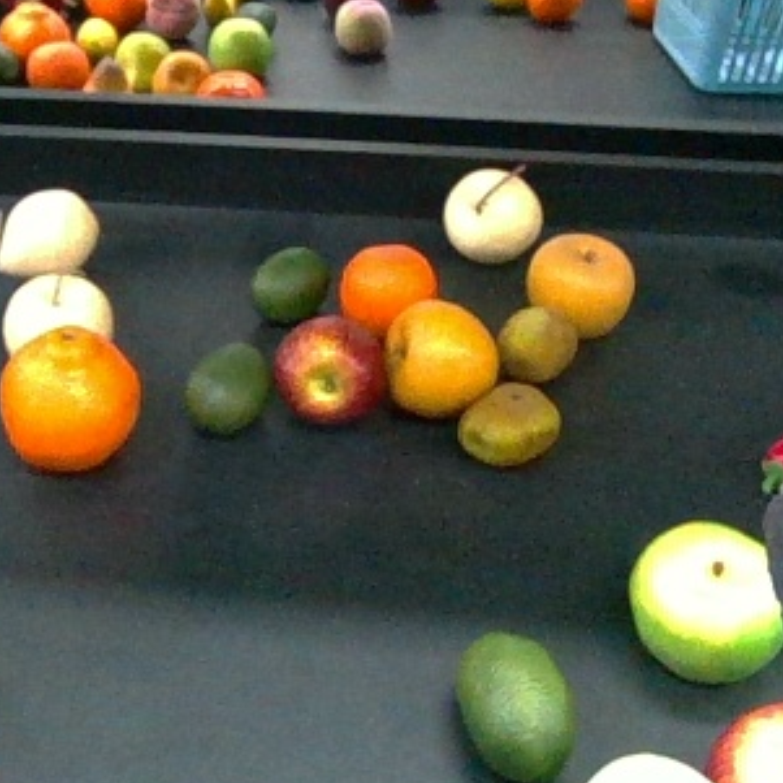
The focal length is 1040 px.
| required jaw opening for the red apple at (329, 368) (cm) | 8 |
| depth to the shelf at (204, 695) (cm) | 58 |
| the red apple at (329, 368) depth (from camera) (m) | 0.76 |
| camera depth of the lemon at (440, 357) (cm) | 75 |
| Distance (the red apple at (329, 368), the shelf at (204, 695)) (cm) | 26 |
